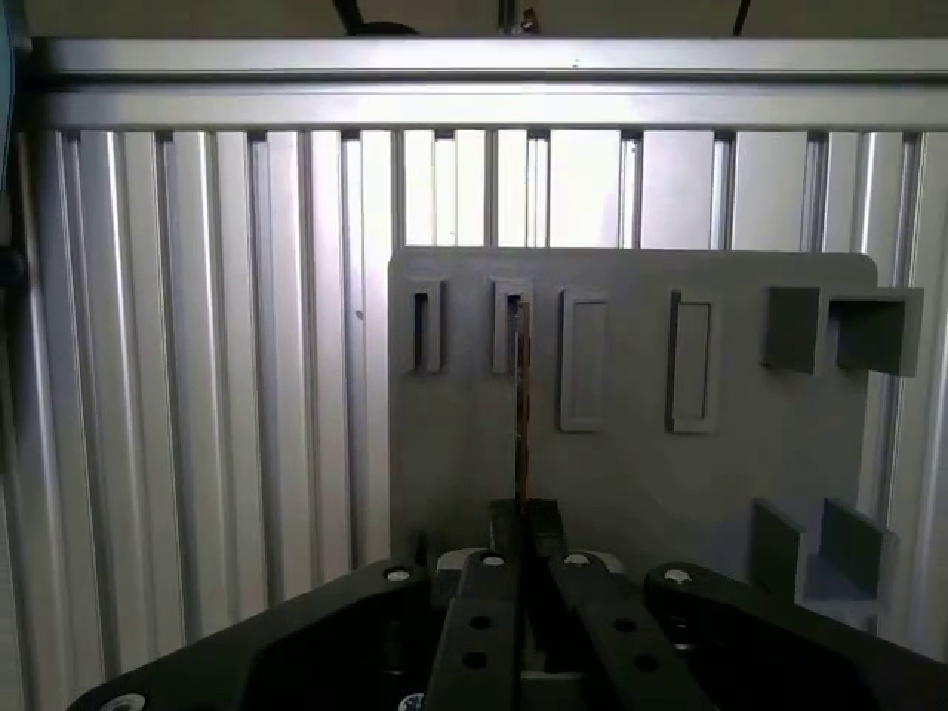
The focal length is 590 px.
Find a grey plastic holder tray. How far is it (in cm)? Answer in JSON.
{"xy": [696, 393], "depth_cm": 24.2}
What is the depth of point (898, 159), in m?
0.246
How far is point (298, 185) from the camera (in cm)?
25.0
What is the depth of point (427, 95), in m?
0.245
